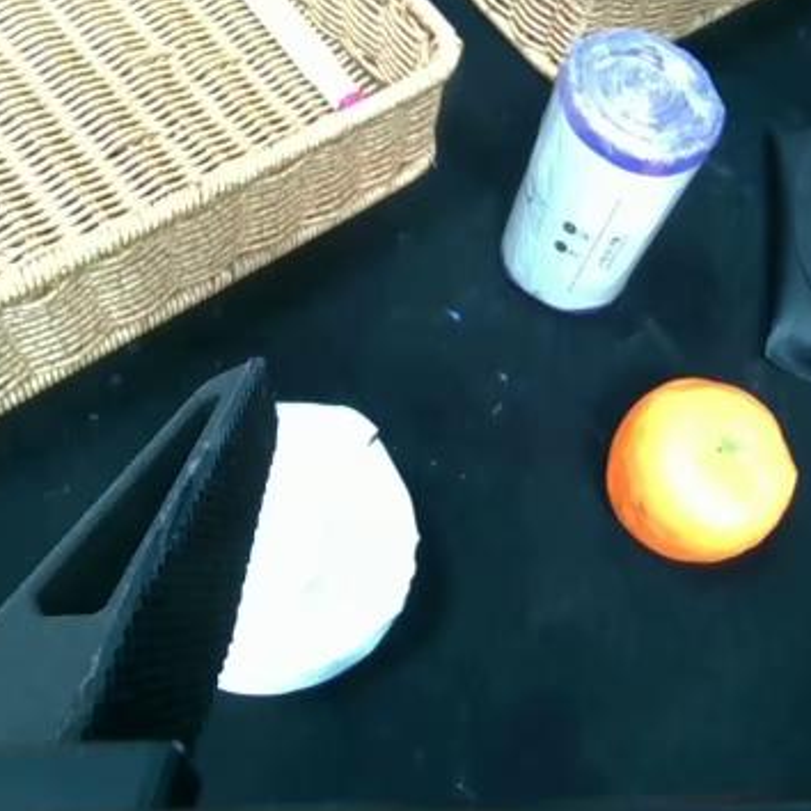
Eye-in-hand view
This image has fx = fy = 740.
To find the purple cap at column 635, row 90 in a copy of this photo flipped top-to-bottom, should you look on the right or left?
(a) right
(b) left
a
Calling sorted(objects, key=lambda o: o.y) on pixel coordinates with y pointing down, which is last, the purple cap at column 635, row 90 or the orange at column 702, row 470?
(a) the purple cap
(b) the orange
b
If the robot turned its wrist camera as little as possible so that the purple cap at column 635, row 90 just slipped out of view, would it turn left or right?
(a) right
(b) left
b
